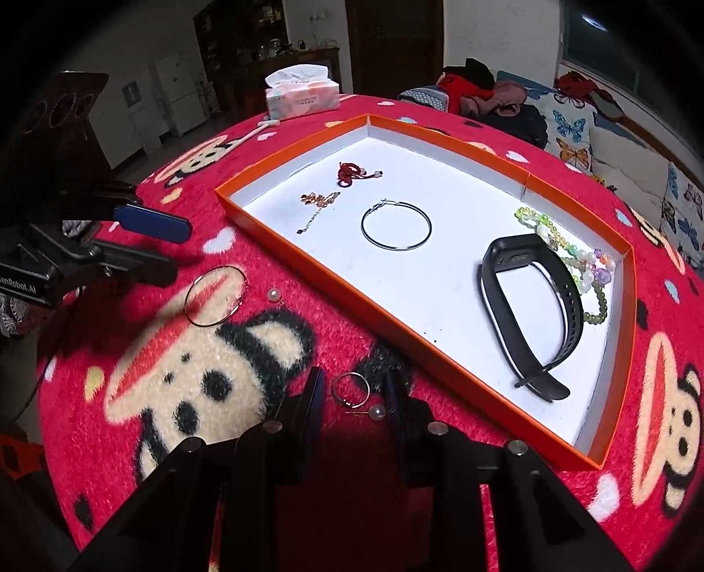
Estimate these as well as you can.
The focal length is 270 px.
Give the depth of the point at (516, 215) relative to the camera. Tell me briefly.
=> The distance between the lens and the point at (516, 215) is 0.19 m.
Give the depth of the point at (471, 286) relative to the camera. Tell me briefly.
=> The distance between the lens and the point at (471, 286) is 0.15 m.
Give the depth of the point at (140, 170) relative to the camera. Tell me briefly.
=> The distance between the lens and the point at (140, 170) is 2.41 m.
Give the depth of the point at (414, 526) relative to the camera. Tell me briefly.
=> The distance between the lens and the point at (414, 526) is 0.09 m.
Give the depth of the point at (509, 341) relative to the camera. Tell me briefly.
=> The distance between the lens and the point at (509, 341) is 0.12 m.
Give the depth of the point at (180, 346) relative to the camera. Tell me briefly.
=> The distance between the lens and the point at (180, 346) is 0.14 m.
